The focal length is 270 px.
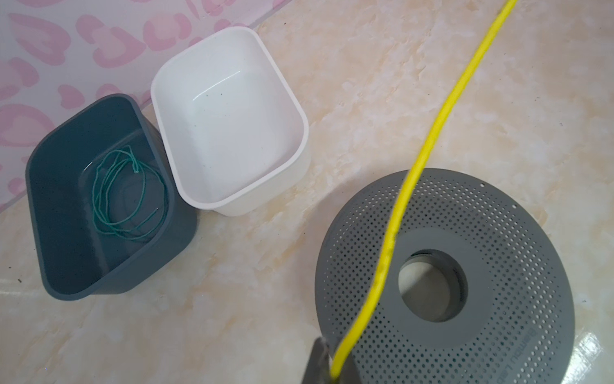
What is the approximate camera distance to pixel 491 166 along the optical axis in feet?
1.002

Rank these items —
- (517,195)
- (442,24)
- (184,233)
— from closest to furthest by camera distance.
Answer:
(517,195) → (184,233) → (442,24)

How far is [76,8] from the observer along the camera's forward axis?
396 millimetres

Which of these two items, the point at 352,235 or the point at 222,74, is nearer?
the point at 352,235

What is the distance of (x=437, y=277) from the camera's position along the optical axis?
27.5 cm

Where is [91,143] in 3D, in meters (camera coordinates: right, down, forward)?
(-0.317, -0.066, 0.437)

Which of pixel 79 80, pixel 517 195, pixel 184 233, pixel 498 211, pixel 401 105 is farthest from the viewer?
pixel 79 80

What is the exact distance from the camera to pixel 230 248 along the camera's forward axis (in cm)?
35.1

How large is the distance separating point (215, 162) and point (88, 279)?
0.651ft

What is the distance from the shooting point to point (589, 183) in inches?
10.71

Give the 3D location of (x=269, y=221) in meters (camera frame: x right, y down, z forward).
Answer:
(-0.046, 0.035, 0.351)

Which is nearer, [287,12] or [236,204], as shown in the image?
[236,204]

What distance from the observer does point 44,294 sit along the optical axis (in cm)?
39.5

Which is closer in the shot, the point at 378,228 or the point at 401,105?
the point at 378,228

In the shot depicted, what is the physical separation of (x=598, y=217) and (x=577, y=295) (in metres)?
0.082

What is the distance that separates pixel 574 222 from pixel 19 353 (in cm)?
66.3

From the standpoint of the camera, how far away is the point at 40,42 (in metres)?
0.399

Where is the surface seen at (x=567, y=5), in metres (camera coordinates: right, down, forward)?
(0.365, -0.243, 0.359)

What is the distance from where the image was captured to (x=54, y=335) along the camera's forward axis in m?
0.367

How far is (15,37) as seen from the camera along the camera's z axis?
15.13 inches

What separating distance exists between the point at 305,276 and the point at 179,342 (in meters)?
0.158

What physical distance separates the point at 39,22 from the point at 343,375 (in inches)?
20.98

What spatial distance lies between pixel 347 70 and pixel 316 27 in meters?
0.108
